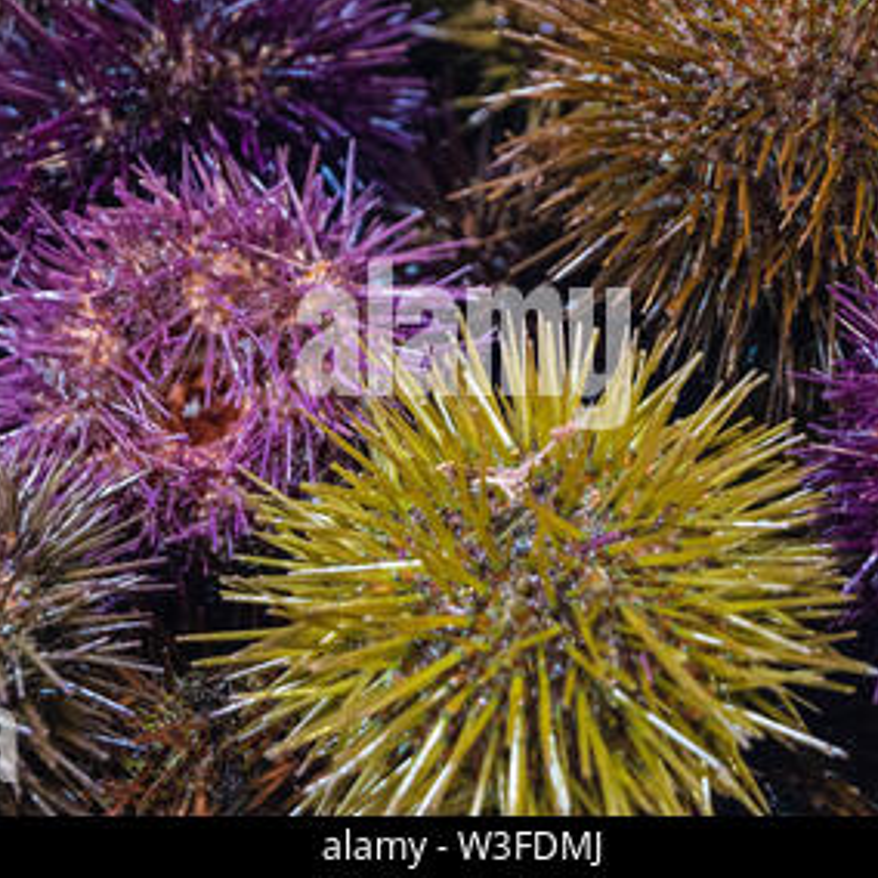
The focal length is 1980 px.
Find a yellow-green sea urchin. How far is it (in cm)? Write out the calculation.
Pixel: (542, 598)
Endpoints: (214, 635), (826, 561)
Apparent span = √((826 − 214)² + (635 − 561)²) = 616 px
True span ≈ 7.5 cm
Depth = focal length × true span / apparent span = 1980 × 7.5 / 616 = 24.1 cm
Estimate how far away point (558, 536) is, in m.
0.24
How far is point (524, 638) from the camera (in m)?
0.23
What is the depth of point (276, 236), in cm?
27.2
